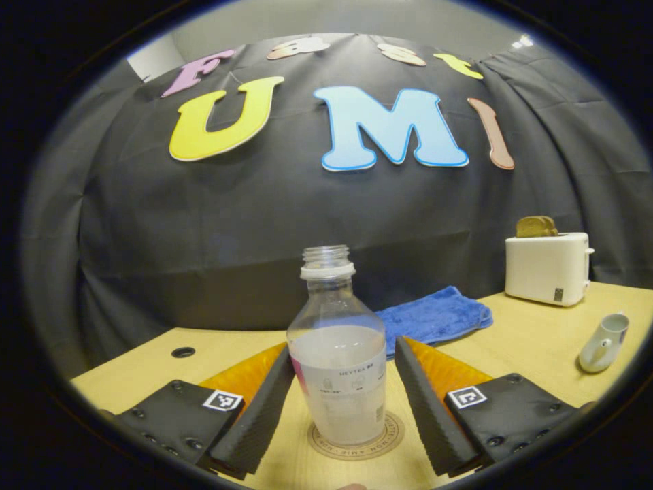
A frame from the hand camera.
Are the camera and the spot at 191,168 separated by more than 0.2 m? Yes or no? yes
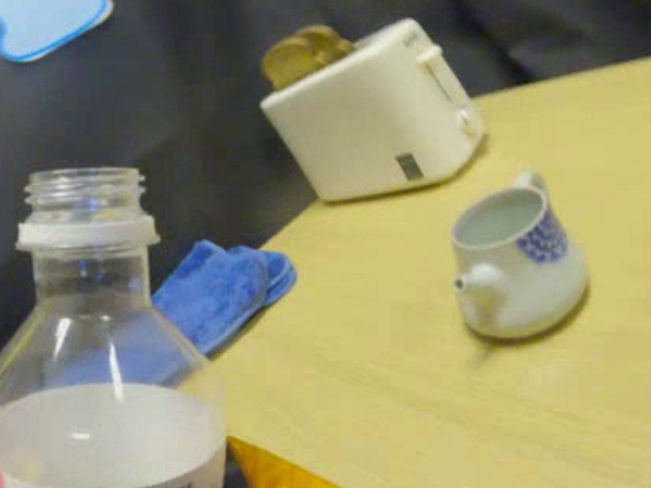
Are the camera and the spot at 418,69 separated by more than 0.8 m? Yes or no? no
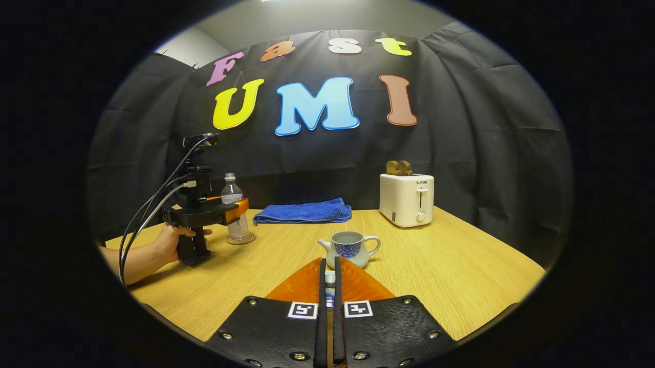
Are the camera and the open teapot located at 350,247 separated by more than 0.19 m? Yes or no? yes
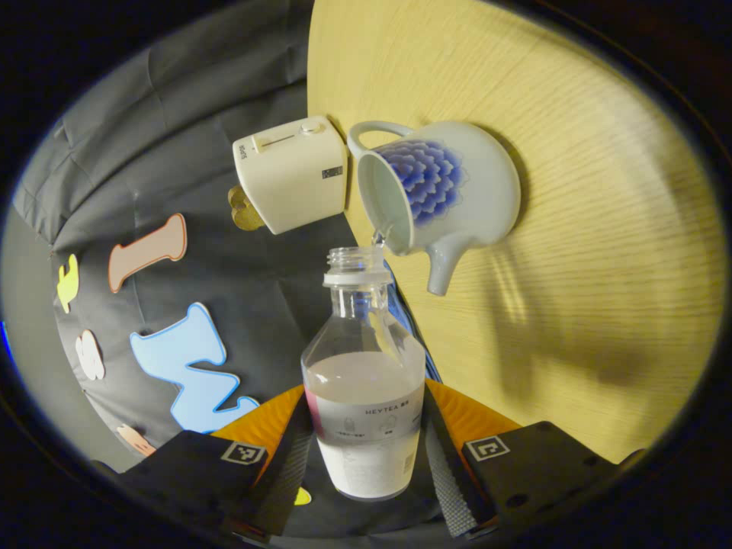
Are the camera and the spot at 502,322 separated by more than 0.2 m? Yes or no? no
